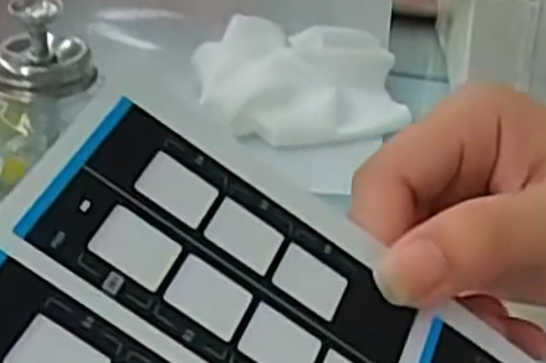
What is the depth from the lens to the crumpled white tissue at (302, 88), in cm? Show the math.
Edges: (199, 80), (407, 107)
Physical size across the line of sight ≈ 11.5 cm
Size in the image = √((407 - 199)² + (107 - 80)²) = 210 px
Focal length ≈ 880 px
Distance from the camera = focal length × physical size / size in the image = 880 × 11.5 / 210 = 48.2 cm
